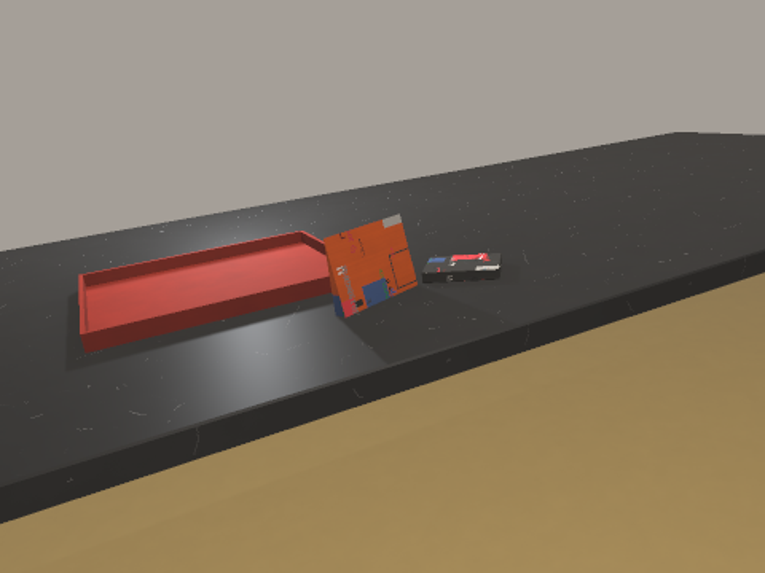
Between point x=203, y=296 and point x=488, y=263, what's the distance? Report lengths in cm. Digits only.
35
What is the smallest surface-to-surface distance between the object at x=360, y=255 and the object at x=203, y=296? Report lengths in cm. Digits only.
4
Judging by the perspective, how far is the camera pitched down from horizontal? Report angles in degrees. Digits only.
17
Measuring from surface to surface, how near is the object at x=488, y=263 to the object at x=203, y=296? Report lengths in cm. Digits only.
6
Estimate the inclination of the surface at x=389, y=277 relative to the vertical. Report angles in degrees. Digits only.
10
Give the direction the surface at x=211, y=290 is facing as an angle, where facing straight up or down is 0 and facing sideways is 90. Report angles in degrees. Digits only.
0
